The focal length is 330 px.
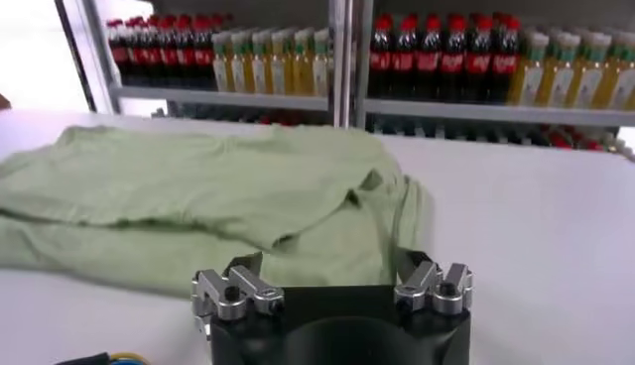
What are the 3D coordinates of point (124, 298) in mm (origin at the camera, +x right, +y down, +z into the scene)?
(-152, 86, 251)

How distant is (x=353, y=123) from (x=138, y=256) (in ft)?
2.87

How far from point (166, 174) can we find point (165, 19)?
3.797 feet

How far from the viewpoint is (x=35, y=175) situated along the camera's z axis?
1.417ft

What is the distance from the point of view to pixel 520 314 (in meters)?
0.23

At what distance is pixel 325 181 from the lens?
0.39 m

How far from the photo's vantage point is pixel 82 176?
42.9cm

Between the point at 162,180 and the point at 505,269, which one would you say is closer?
the point at 505,269

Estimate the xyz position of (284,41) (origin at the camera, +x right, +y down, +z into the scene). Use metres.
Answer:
(-0.122, -0.480, 1.084)

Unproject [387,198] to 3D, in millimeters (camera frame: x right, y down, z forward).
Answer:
(71, 13, 352)

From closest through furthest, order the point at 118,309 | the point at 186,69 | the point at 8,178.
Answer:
the point at 118,309
the point at 8,178
the point at 186,69

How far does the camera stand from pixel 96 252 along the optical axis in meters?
0.29

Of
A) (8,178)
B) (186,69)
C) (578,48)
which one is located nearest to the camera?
(8,178)

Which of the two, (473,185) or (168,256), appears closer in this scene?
(168,256)

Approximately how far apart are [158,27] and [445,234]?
51.04 inches

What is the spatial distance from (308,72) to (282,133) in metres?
0.61

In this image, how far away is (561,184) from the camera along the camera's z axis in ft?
1.32

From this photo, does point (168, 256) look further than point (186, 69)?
No

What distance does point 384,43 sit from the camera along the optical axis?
99.2 cm

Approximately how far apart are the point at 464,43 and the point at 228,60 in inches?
30.08

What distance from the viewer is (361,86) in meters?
1.03

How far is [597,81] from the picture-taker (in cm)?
89.3

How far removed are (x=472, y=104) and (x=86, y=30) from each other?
220.9 cm
